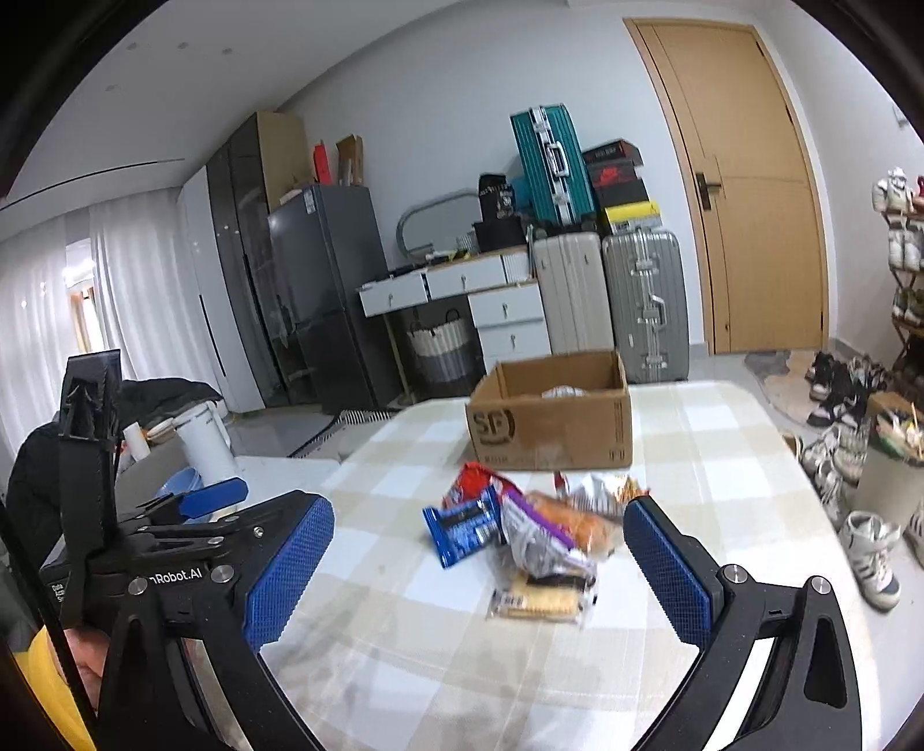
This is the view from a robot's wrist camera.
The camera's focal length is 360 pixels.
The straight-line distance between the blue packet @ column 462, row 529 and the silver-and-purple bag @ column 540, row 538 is 0.102 m.
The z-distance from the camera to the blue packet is 0.342 m.
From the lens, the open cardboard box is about 0.405 m away.
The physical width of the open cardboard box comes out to 0.195 m.
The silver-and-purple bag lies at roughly 0.266 m from the camera.
